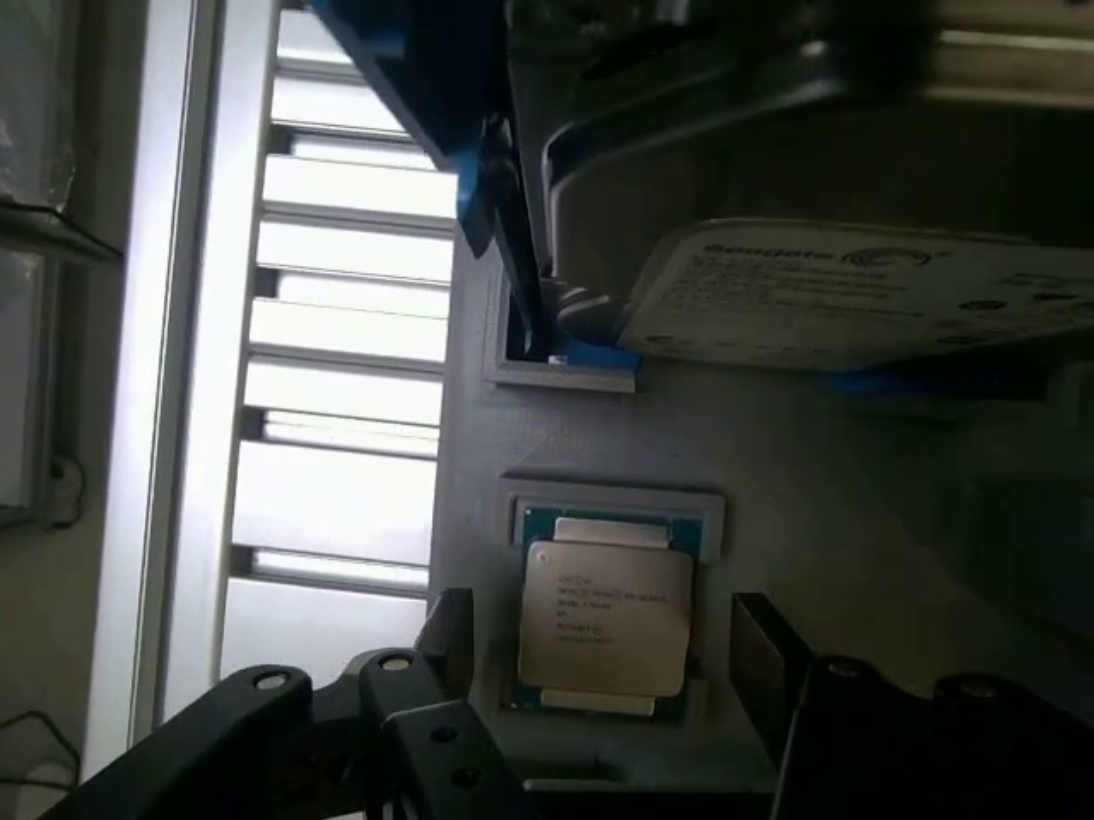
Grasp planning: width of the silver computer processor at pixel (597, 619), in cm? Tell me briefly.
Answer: Around 4 cm, I'd say.
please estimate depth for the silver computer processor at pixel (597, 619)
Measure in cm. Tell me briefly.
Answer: Maybe 17 cm.
